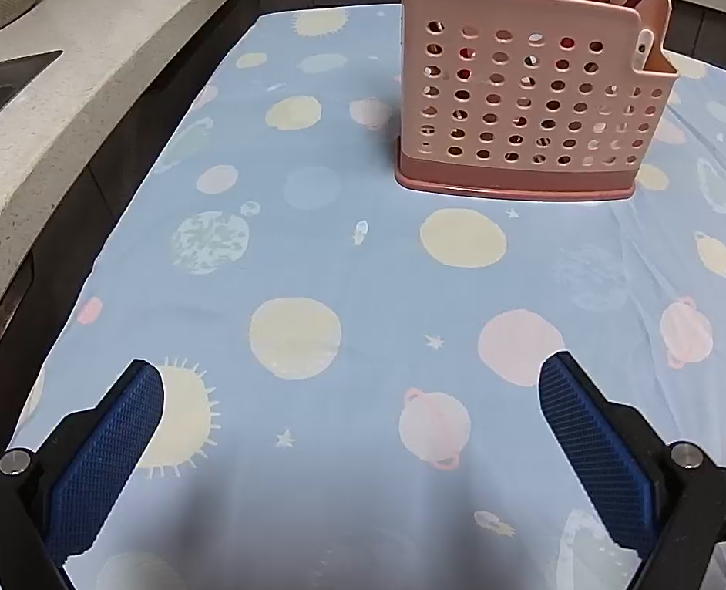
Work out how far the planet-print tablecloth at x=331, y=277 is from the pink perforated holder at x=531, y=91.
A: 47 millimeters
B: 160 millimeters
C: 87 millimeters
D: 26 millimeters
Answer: B
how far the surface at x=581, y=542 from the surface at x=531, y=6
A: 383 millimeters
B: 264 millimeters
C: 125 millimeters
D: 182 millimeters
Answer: B
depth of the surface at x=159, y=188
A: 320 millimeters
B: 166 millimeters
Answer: A
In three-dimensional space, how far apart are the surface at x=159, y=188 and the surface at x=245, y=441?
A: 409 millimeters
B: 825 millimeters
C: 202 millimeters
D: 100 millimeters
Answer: C
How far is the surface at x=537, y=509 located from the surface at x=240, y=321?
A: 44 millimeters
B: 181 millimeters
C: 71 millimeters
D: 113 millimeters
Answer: B
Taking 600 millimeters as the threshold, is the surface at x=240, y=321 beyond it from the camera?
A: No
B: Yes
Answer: A
